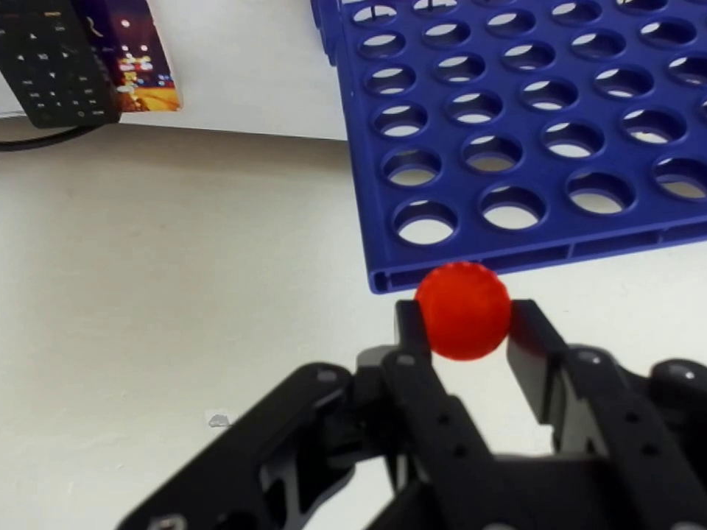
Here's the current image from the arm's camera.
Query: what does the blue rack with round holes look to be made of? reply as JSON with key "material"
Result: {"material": "plastic"}
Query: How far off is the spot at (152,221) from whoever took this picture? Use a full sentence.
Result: The spot at (152,221) is at a depth of 421 mm.
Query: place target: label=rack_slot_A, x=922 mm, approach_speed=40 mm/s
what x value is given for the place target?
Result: 922 mm
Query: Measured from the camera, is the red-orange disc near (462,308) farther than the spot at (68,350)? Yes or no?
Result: no
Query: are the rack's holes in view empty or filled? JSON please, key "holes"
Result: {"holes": "empty"}
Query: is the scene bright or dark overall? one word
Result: Bright
